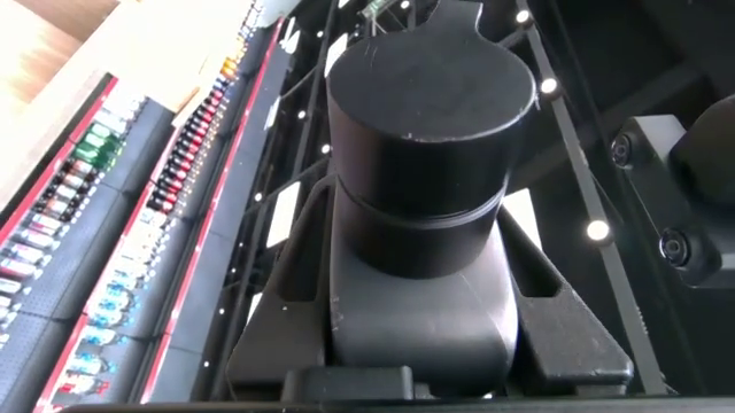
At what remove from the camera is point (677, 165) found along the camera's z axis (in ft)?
0.71

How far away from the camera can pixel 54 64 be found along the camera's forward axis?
691 millimetres

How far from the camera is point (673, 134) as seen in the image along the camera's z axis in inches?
8.95

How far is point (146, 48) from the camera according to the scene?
2.498 ft

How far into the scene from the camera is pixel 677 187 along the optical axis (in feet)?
0.69

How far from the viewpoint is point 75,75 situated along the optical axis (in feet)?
1.79

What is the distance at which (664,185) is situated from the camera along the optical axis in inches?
8.67

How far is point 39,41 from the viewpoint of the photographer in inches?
27.03
